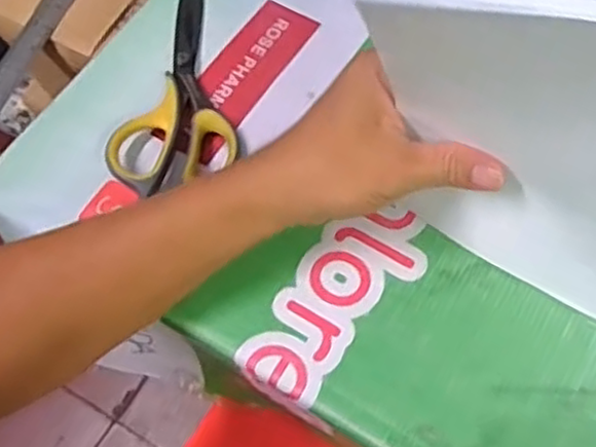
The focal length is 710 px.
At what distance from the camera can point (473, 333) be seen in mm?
375

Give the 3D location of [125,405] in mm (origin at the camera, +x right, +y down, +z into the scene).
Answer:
(-254, 272, 1108)

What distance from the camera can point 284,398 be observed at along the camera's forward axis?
37.8 centimetres

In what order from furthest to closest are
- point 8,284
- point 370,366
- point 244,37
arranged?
1. point 244,37
2. point 370,366
3. point 8,284

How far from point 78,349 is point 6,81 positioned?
41.5 centimetres

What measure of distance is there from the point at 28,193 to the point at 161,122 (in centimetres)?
10.3

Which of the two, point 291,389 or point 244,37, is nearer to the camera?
point 291,389

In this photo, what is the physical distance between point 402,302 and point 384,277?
0.017 m

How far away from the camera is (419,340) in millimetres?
378

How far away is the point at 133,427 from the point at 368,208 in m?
0.861

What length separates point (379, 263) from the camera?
1.301 feet

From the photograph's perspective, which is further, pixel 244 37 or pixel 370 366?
pixel 244 37

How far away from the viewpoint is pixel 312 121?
354 millimetres

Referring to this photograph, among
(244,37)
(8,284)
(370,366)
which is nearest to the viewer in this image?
(8,284)

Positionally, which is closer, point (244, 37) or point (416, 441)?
point (416, 441)

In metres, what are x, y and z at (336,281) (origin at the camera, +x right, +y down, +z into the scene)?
(0.022, 0.032, 0.395)

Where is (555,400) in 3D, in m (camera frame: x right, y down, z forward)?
(0.133, 0.091, 0.354)

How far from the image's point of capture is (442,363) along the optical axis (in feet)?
1.218

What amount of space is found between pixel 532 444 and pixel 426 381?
0.061 meters

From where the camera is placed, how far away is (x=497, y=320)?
0.376m

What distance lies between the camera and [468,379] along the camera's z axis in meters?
0.365

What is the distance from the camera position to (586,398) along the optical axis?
352mm
